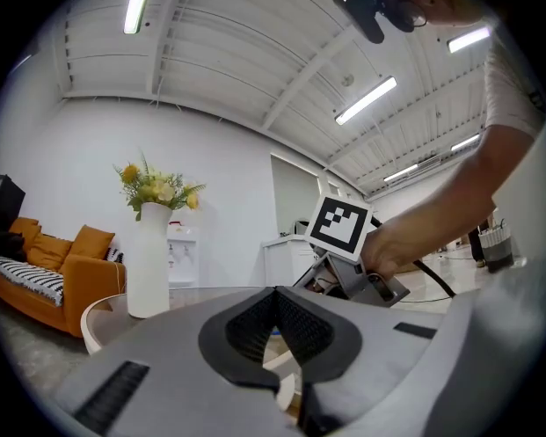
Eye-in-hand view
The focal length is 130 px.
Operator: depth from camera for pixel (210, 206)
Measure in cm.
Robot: 139.9 cm
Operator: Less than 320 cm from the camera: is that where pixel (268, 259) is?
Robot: yes
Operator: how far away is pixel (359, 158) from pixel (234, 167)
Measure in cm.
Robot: 337.1 cm
